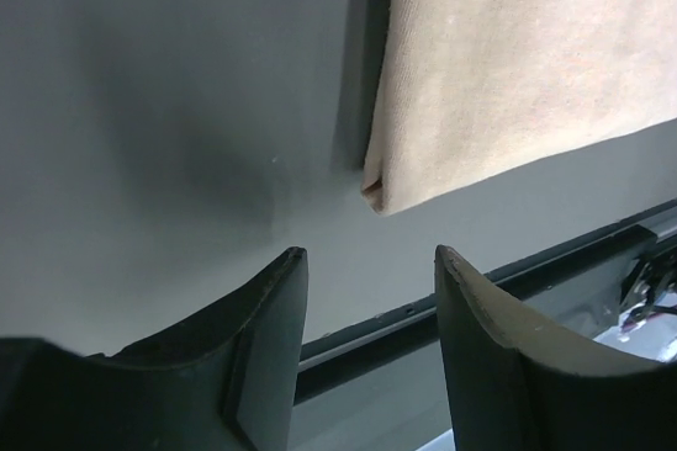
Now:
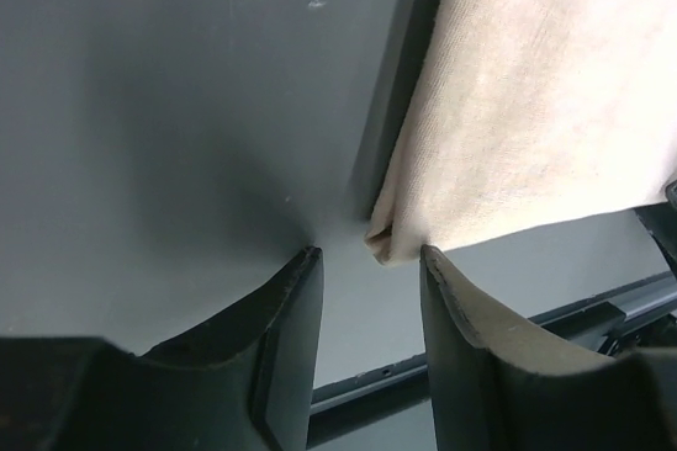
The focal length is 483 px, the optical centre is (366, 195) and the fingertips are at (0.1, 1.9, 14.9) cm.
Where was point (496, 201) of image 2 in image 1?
[487, 140]
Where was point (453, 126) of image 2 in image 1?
[427, 72]
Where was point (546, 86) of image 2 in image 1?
[525, 18]
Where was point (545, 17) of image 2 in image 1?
out of view
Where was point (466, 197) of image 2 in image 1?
[454, 140]
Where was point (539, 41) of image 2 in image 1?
out of view
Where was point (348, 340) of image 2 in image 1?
[356, 284]
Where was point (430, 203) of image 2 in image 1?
[417, 151]
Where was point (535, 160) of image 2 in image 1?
[524, 95]
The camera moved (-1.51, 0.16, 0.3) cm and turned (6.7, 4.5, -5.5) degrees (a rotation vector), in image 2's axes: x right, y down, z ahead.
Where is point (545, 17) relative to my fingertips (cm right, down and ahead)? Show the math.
Same point in image 1: out of view, so can't triangulate
Depth by eye: about 13.7 cm
Right of the camera = (x - centre x) * depth / focal length = (545 - 366) * 13.7 / 483 = 5.1 cm
Down from the camera = (y - centre y) * depth / focal length = (17 - 195) * 13.7 / 483 = -5.0 cm
From the fingertips = (right, down, depth) - fingertips = (5.1, -5.0, 13.7) - (0.1, 1.9, 14.9) = (5.0, -6.9, -1.2) cm
Between the fingers? no
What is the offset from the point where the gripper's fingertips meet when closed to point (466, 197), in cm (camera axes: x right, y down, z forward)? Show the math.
Same point in image 1: (454, 140)
Lens distortion: small
Corrected for the turn = (454, 140) rotated by (-6.7, -4.5, 5.5) degrees = (417, 204)
Shift in x = 417 - 466 = -49 px
Pixels from centre = 417 - 366 = 51 px
Depth = (focal length * move right - pixels from centre * move ahead) / shift = (483 * (-1.51) - 51 * 0.3) / (-49) = (-729.33 - 15.3) / (-49) = -744.63 / (-49) = 15.2 cm
Right of the camera = (x - centre x) * depth / focal length = (466 - 366) * 15.2 / 483 = 3.1 cm
Down from the camera = (y - centre y) * depth / focal length = (197 - 195) * 15.2 / 483 = 0.1 cm
From the fingertips = (right, down, depth) - fingertips = (3.1, 0.1, 15.2) - (0.1, 1.9, 14.9) = (3.0, -1.8, 0.3) cm
Between the fingers? no
